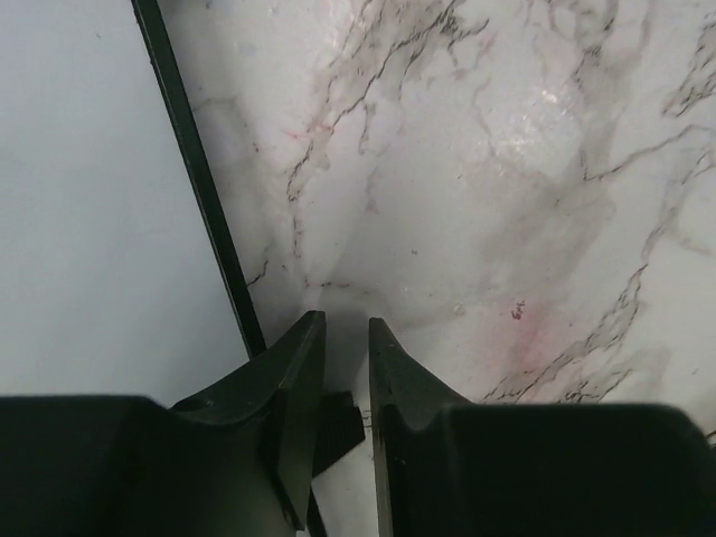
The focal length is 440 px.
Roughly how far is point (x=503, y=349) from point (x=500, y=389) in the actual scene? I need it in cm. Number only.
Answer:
1.7
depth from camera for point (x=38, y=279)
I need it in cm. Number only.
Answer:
14.5
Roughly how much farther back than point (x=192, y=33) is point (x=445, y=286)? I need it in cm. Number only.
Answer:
2.5
